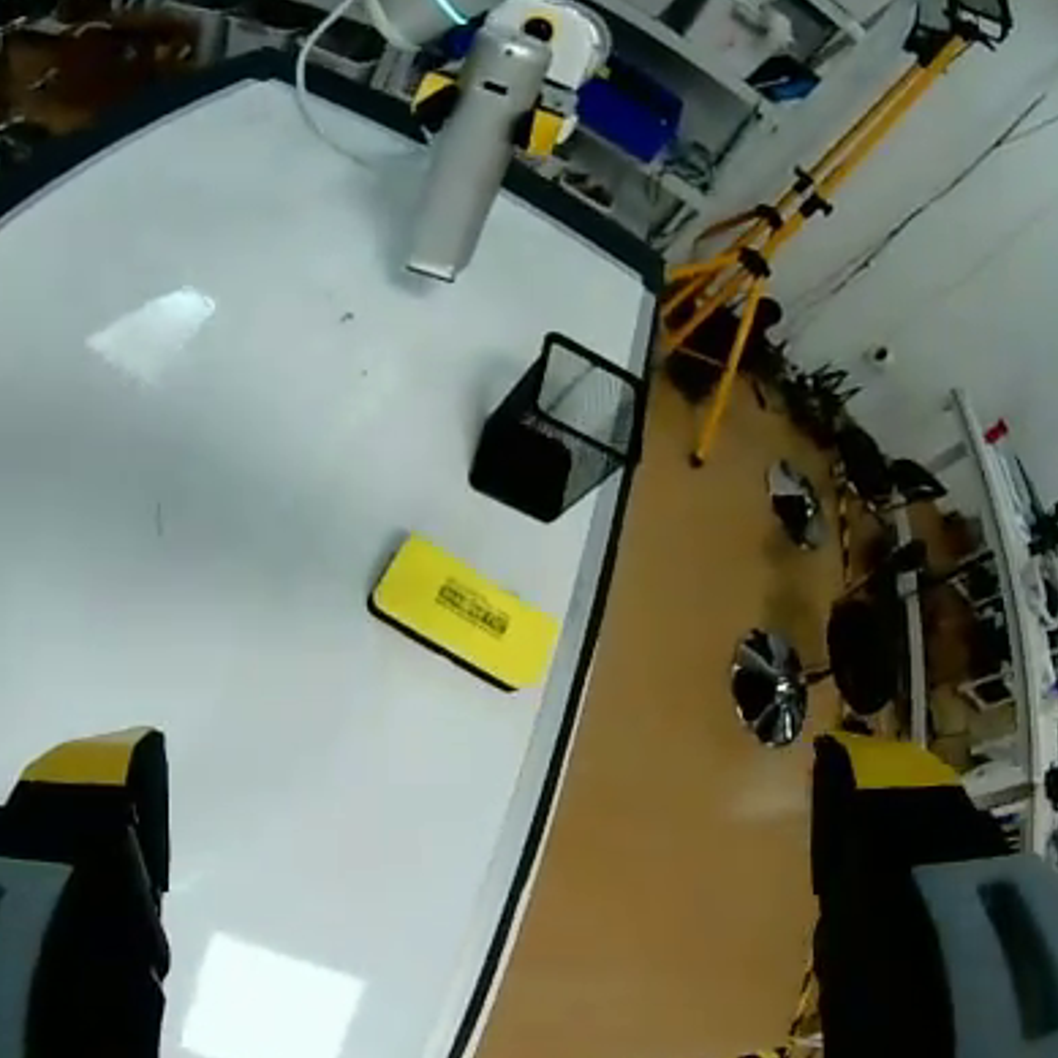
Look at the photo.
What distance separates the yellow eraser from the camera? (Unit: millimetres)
332 mm
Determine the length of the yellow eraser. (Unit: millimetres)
114 mm
